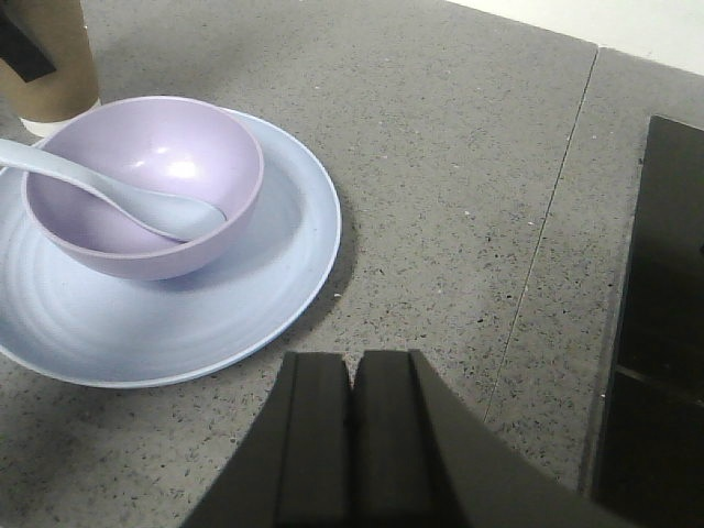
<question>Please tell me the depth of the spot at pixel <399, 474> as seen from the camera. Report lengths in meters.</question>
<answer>Estimated at 0.075 m.</answer>
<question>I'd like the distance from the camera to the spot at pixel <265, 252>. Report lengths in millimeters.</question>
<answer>The camera is 357 mm from the spot at pixel <265, 252>.</answer>
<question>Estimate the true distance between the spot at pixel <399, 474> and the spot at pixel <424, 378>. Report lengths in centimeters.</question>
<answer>They're about 2.1 cm apart.</answer>
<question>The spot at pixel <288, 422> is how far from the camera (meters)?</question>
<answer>Approximately 0.082 m.</answer>
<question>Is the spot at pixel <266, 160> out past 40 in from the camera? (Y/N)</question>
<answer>N</answer>
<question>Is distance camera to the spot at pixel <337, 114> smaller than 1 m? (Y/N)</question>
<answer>Y</answer>
